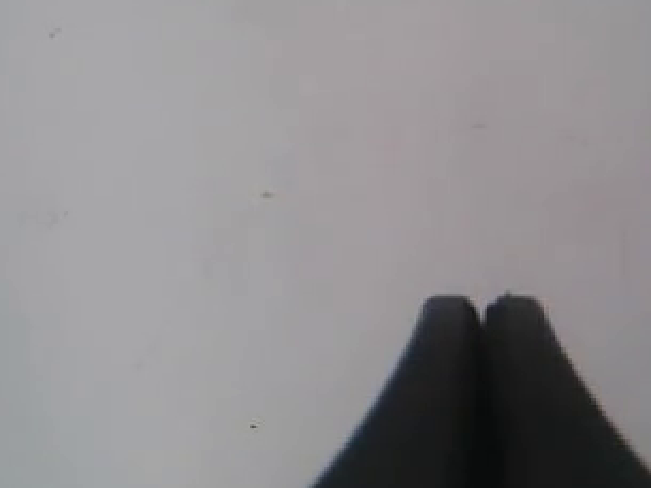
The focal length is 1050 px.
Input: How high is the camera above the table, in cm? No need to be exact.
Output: 28
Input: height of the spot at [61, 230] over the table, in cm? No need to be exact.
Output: 0
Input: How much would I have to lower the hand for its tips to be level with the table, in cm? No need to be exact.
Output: 16
